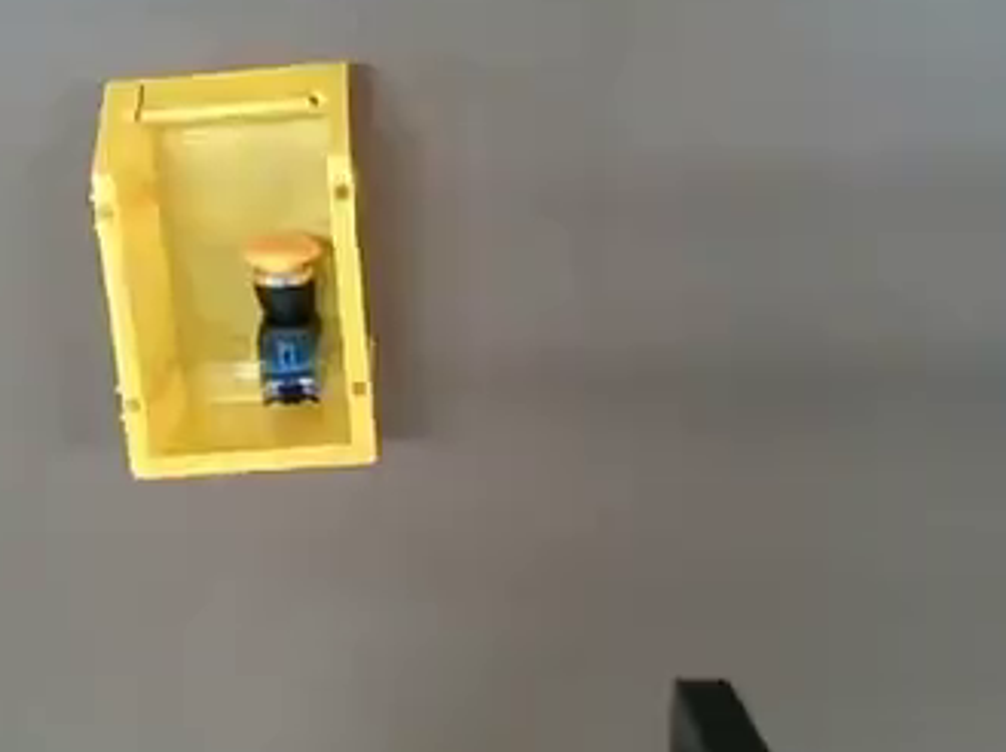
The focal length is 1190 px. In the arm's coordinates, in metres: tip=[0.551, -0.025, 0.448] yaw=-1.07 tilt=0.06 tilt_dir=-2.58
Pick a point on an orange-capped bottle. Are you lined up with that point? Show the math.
Orange-capped bottle: at (288, 319)
Spot straight below the gripper: (387, 244)
Gap right in the picture ≈ -0.048 m
Gap up in the picture ≈ -0.032 m
Picture right, in the arm's axes = (cos(yaw), sin(yaw)) = (cos(-1.07), sin(-1.07)) = (0.480, -0.877)
Picture up, in the arm's axes = (-sin(yaw), cos(yaw)) = (0.877, 0.480)
Move = gap right · picture right + gap up · picture up = -0.048 · (0.480, -0.877) + (-0.032) · (0.877, 0.480) = (-0.051, 0.027) m
Goal = tip + move = (0.551, -0.025) + (-0.051, 0.027) = (0.500, 0.002) m
Distance to move = √((-0.051)² + 0.027²) = 0.058 m
Lined up (within 0.02 m)? 0.058 ≥ 0.02, so no
